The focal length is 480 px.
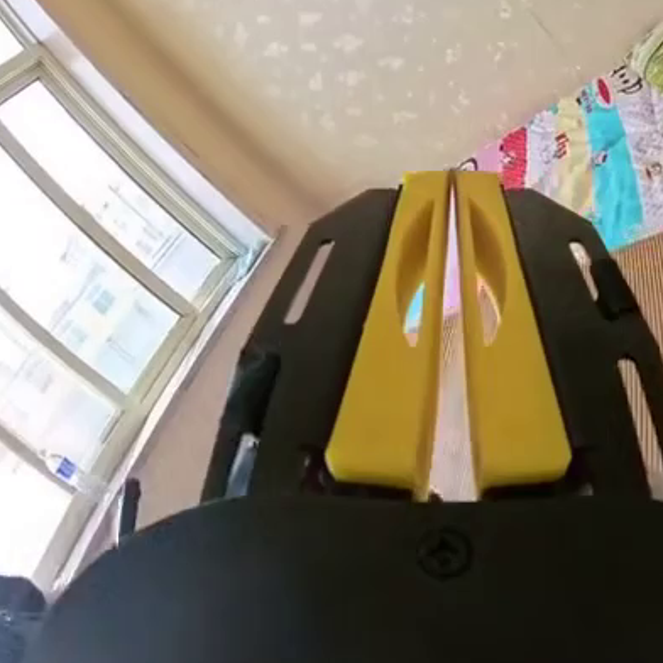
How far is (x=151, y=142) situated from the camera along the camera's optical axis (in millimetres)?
2349

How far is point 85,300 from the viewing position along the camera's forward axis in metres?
2.261

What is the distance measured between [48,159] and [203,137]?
33.94 inches

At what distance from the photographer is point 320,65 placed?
6.418ft

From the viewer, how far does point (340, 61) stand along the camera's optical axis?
1.903 m

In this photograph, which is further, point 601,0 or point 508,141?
point 508,141

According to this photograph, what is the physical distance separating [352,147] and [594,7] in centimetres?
135.4

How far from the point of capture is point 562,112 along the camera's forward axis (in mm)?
1558

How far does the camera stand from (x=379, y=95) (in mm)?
1976

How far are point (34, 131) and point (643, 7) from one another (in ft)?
9.638

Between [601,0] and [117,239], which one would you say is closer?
[601,0]

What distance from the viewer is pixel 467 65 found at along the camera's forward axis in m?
1.679

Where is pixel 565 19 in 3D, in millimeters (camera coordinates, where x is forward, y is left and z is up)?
(1351, -858, 1137)

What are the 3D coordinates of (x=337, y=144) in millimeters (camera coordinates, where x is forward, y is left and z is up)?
(2306, -10, 940)

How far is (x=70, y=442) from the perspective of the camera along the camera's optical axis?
2.140 metres

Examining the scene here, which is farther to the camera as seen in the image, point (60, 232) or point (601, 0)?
point (60, 232)

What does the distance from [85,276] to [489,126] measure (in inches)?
82.04

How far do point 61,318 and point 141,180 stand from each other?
846mm

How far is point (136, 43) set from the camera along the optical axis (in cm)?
221.6

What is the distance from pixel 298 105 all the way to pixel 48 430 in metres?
1.978

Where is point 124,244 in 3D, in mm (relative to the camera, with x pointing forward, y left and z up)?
(2418, 1105, 399)
